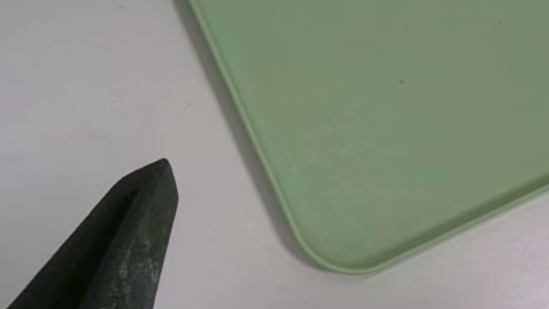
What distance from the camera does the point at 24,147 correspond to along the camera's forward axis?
0.357 metres

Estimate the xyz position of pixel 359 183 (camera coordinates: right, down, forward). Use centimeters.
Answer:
(4.6, 1.6, 35.8)

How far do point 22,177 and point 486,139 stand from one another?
24.1cm

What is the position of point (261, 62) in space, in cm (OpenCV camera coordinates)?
(-0.5, -4.8, 36.8)

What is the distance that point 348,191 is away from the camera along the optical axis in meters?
0.357

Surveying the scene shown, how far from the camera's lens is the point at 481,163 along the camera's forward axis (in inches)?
14.23

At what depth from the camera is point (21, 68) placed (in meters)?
0.363

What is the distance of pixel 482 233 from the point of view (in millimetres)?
356

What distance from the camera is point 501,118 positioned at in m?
0.367

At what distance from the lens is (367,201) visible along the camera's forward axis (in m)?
0.356

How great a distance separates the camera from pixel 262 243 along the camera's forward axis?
0.351 metres

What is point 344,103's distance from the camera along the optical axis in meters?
0.365

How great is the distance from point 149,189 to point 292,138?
0.811ft

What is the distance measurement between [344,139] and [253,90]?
5.4cm

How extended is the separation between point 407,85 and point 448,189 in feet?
0.201

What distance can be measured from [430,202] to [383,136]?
0.043 m

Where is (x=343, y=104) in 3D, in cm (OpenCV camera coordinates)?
(3.8, -2.7, 36.5)
